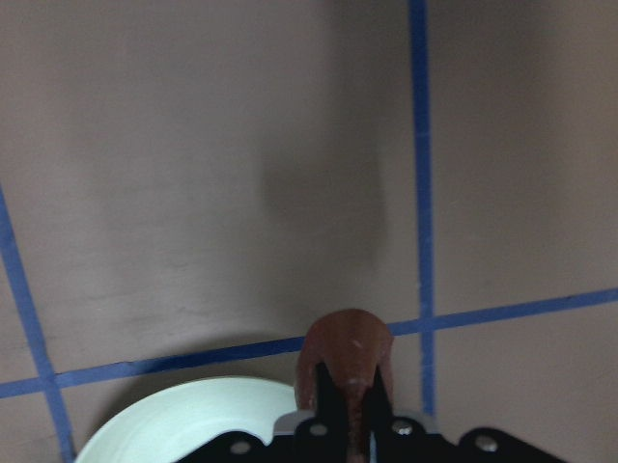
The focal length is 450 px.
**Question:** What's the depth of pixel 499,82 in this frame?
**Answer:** It's roughly 25.9 cm from the lens.

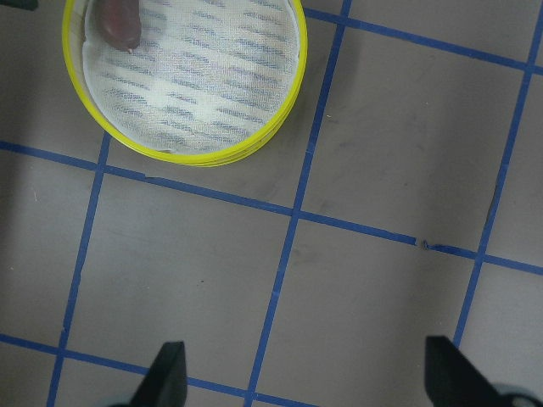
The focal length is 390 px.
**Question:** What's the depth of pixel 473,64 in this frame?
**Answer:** It's roughly 47.5 cm from the lens.

